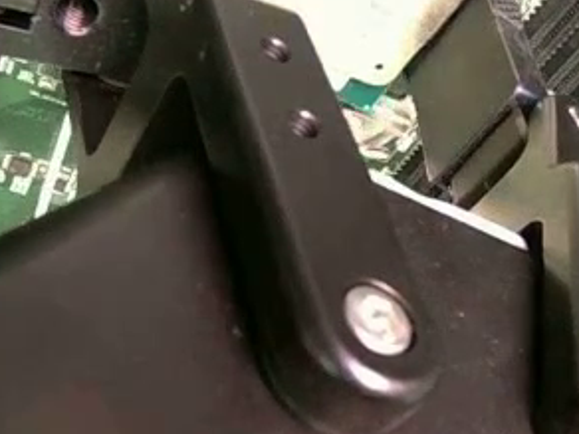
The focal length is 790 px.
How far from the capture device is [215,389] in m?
0.07

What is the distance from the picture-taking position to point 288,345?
67 mm

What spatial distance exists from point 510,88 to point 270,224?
3.19 inches

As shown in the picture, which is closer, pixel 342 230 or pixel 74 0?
pixel 342 230

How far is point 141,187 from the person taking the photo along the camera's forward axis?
8.0 cm

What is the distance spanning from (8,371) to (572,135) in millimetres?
94

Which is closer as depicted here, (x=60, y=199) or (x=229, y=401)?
(x=229, y=401)

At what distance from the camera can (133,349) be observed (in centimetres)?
6.6

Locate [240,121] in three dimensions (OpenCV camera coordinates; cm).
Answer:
(-0.5, -1.0, 8.2)

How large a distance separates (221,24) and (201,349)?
0.04 m

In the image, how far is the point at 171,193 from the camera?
81mm

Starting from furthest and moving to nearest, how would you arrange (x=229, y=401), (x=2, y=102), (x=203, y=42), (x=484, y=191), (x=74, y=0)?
1. (x=2, y=102)
2. (x=484, y=191)
3. (x=74, y=0)
4. (x=203, y=42)
5. (x=229, y=401)

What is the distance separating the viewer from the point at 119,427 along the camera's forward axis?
0.199ft

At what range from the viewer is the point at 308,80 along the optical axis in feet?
0.30

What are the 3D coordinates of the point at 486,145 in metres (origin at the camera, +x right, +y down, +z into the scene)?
(0.036, -0.013, 0.143)

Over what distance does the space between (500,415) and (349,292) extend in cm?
2.3

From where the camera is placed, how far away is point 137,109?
109 millimetres

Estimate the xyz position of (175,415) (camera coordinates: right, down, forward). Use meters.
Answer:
(-0.009, 0.016, 0.063)

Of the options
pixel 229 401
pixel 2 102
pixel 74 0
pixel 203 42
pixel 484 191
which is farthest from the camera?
pixel 2 102

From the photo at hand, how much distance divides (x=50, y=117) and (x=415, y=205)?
0.10m

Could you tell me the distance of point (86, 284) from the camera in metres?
0.07

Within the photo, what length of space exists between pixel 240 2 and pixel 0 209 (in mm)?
110
